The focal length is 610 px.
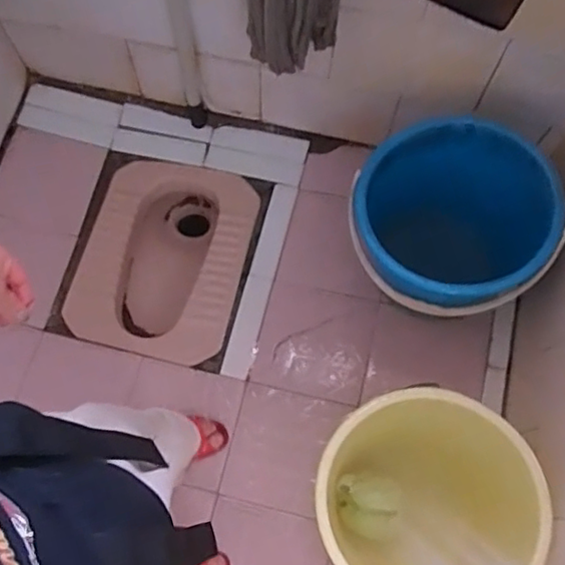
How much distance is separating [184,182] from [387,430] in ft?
2.71

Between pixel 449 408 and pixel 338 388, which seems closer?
pixel 449 408

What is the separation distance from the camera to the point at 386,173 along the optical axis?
4.260 feet

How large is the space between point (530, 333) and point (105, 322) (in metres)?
0.89

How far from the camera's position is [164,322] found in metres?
1.53

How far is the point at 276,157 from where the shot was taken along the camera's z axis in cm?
151.0

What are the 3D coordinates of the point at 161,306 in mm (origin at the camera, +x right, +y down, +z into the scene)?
(-305, 60, 1537)

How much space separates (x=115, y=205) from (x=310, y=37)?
0.68m

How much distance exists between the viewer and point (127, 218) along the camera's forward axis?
4.910ft

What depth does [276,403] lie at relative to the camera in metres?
1.31

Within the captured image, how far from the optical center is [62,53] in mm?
1427

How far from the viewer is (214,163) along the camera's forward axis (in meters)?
1.52

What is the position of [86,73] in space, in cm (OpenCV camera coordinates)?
(-47.4, -50.5, 148.8)

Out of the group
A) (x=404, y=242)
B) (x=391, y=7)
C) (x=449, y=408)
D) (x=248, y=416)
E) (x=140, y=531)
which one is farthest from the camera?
(x=404, y=242)

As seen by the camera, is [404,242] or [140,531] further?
[404,242]

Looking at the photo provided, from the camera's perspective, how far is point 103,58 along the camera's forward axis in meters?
1.42

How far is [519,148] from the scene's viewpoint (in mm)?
1181

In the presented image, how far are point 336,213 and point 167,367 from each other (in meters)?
0.52

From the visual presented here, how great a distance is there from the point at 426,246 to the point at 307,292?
0.30m

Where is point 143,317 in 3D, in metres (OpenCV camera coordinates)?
(-0.348, 0.087, 1.521)

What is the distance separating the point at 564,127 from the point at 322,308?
0.61 metres

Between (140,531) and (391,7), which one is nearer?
(140,531)

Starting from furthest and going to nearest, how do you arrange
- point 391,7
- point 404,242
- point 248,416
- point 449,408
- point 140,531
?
point 404,242 > point 248,416 > point 391,7 > point 449,408 > point 140,531
